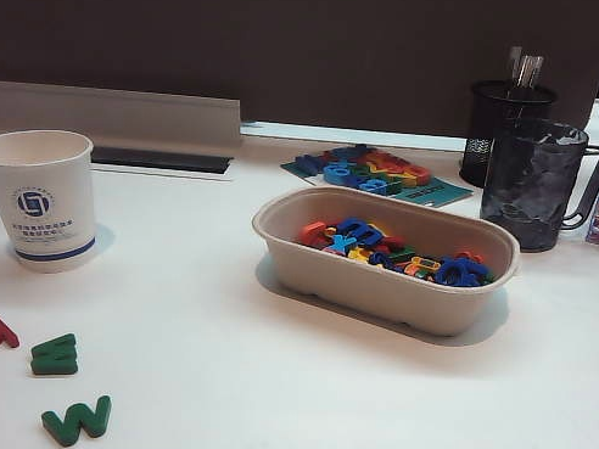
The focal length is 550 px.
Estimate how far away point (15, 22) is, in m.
0.626
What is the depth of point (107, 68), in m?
0.653
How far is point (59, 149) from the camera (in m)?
0.411
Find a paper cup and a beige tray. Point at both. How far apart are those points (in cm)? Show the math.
Paper cup: pixel (35, 173), depth ≈ 35.9 cm
Beige tray: pixel (434, 308), depth ≈ 34.9 cm
Difference in the image plane ≈ 27.0 cm
Depth difference = 35.9 - 34.9 = 1.0 cm
Straight-line distance = √(difference in the image plane² + depth difference²) = √(27.0² + 1.0²) = 27.0 cm
